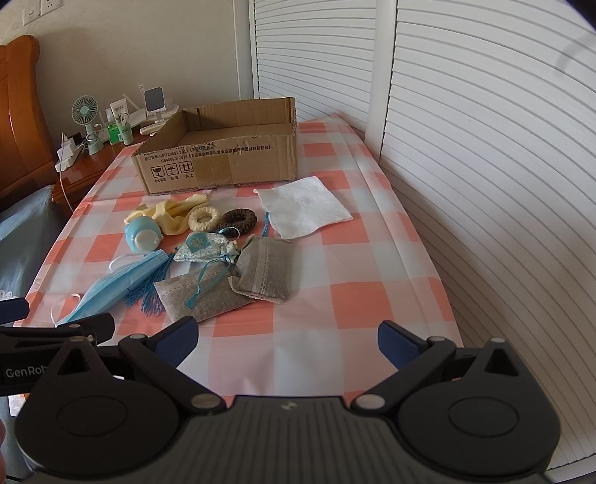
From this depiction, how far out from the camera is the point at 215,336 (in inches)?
9.22

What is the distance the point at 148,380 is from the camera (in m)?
0.060

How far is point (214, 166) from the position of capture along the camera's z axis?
0.387 meters

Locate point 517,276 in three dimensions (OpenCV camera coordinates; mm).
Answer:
(334, 46, 325)

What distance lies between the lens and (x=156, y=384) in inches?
2.26

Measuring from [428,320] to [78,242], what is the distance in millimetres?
488

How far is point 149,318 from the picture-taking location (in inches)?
9.80

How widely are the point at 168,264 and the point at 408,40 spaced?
1.629ft

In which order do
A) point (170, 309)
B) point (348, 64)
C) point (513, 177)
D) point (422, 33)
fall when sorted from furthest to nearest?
1. point (348, 64)
2. point (422, 33)
3. point (513, 177)
4. point (170, 309)

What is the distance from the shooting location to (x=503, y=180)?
0.308 m

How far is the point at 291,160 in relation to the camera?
39.0 cm

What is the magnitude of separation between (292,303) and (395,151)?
0.379 metres

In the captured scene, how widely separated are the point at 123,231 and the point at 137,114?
29.69 inches

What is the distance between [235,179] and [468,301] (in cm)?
45.5

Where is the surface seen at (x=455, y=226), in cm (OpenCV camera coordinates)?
(26.8, -2.9, 42.3)

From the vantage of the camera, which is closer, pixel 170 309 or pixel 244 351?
pixel 244 351

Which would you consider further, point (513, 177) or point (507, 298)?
point (507, 298)

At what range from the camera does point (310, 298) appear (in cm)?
26.8

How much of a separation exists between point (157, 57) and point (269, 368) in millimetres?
1156

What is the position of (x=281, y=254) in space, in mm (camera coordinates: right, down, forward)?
(-17, 14, 300)

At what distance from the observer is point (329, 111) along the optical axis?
0.695 metres

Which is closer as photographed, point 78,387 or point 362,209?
point 78,387

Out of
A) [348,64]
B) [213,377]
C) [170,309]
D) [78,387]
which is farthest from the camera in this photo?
[348,64]
